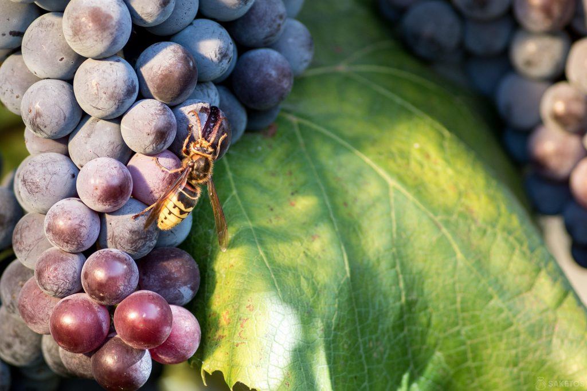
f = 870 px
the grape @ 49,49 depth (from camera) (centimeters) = 17.9
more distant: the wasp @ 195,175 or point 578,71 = point 578,71
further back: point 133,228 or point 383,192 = point 383,192
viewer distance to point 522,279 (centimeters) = 23.8
